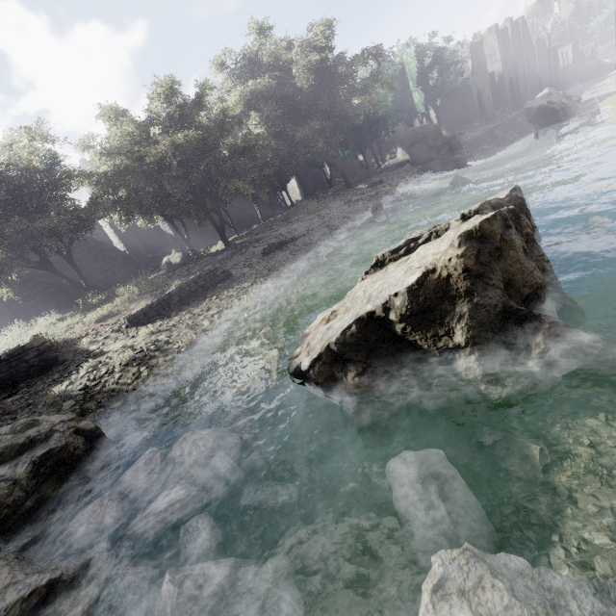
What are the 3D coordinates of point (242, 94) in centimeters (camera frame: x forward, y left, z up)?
(2033, 435, 1407)

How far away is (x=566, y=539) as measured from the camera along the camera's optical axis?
9.18 ft

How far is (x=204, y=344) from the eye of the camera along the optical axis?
793 centimetres

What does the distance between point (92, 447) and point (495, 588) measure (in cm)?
549

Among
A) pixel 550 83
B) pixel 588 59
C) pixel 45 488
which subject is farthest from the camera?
pixel 588 59

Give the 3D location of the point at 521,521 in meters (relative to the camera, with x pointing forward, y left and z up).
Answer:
(3.05, -2.11, -2.11)

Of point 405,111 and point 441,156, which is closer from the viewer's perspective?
point 441,156

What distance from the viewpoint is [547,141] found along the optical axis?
1822 cm

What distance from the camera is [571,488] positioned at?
312 cm

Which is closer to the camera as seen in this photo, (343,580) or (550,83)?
(343,580)

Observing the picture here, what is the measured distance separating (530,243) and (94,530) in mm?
6592

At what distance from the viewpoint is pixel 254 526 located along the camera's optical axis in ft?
12.3

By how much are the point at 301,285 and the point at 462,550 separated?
8160mm

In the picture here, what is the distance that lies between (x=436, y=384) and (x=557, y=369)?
4.26 ft

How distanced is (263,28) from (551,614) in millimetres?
29091

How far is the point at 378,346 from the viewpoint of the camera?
154 inches

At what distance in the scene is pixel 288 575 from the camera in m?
3.22

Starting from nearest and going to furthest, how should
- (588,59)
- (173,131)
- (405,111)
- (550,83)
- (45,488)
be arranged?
(45,488), (173,131), (405,111), (550,83), (588,59)

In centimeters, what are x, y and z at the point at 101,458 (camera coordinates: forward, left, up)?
(489, 328, -239)

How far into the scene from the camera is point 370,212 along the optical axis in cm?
1622

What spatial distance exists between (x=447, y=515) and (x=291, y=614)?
1715 mm

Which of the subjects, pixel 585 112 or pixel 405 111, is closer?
pixel 585 112

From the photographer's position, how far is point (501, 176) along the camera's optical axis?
52.6ft
